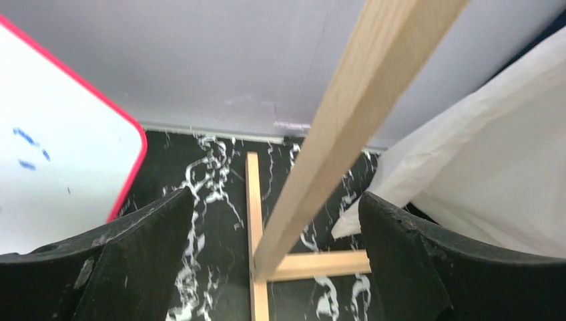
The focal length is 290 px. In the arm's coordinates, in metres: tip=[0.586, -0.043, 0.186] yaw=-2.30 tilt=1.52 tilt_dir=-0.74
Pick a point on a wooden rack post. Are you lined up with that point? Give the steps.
Wooden rack post: pixel (402, 28)
Spot straight below the gripper: (239, 282)
Gap right in the image ≈ 0.012 m
Gap up in the image ≈ -0.006 m (measured in the arm's xy plane; from this camera angle, the point appears above the landing spot)
Image right, in the arm's axes = (cos(yaw), sin(yaw)) = (cos(-2.30), sin(-2.30)) = (-0.666, -0.746)
Image up, in the arm's axes = (-sin(yaw), cos(yaw)) = (0.746, -0.666)
Move = gap right × image right + gap up × image up = 0.012 × (-0.666, -0.746) + (-0.006) × (0.746, -0.666) = (-0.012, -0.005) m
New position = tip + move = (0.586, -0.043) + (-0.012, -0.005) = (0.574, -0.048) m
Length of the move = √((-0.012)² + (-0.005)²) = 0.013 m
Lined up (within 0.02 m)? 0.013 < 0.02, so yes
